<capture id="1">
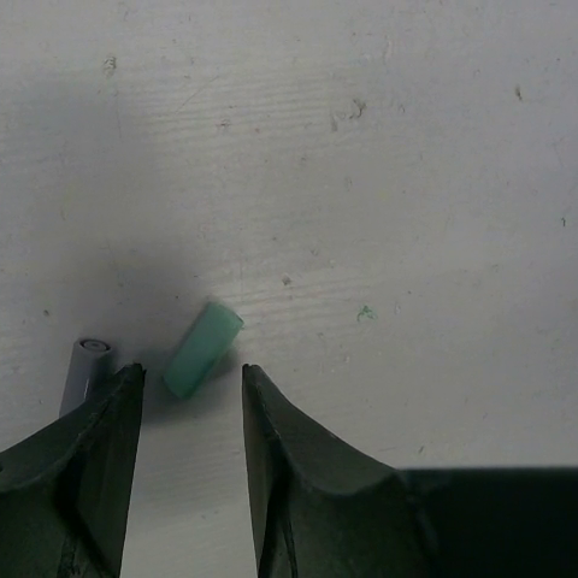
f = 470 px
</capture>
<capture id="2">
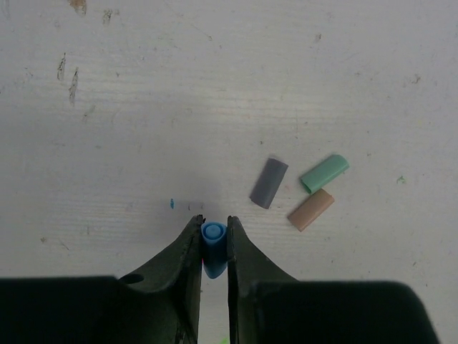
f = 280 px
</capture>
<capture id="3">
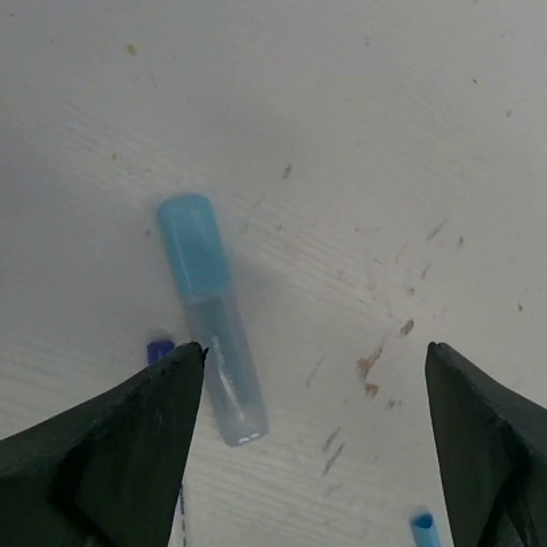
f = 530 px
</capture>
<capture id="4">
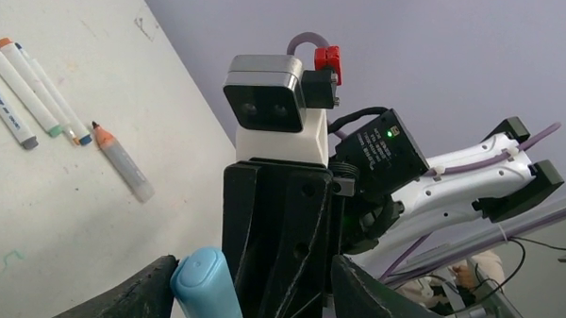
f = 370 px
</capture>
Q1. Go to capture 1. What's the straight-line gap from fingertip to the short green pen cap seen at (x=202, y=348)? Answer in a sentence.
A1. The short green pen cap seen at (x=202, y=348) is located 0.3 inches from the end effector's fingertips.

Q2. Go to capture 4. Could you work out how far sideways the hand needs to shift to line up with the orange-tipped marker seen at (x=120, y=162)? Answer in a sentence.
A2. Laterally, the orange-tipped marker seen at (x=120, y=162) lies away from the gripper tips by 6.5 inches to the left.

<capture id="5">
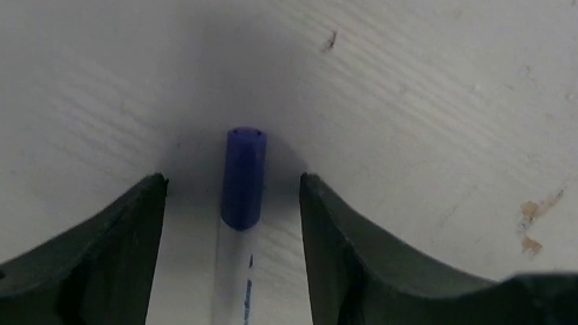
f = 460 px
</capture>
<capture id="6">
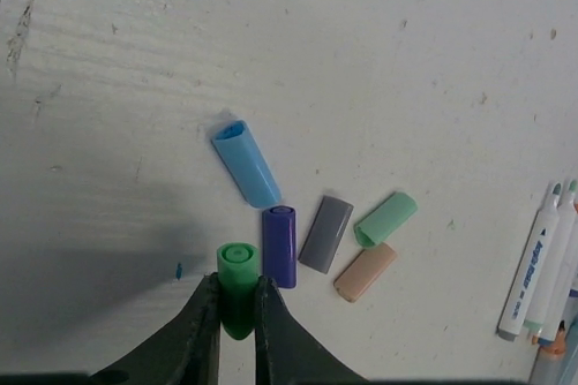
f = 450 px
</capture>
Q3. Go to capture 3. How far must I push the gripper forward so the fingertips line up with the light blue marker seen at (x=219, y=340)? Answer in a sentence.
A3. The light blue marker seen at (x=219, y=340) lies ahead of the gripper tips, along the gripper axis, by 2.3 inches.

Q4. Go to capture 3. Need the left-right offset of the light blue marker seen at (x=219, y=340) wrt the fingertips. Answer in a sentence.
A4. Taken left-right from the claw, the light blue marker seen at (x=219, y=340) is located 2.0 inches to the left.

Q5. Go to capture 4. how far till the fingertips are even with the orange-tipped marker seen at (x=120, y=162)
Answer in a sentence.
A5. The gripper's remaining advance to be level with the orange-tipped marker seen at (x=120, y=162) is 8.7 inches.

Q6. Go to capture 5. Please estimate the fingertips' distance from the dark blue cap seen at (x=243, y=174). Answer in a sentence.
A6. Distance from the claw tips to the dark blue cap seen at (x=243, y=174) is estimated at 0.2 inches.

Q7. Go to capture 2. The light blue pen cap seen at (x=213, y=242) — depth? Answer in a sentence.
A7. The distance between the lens and the light blue pen cap seen at (x=213, y=242) is 4.7 inches.

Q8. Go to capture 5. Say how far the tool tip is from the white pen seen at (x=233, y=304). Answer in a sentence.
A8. The separation between the fingertips and the white pen seen at (x=233, y=304) measures 1.9 inches.

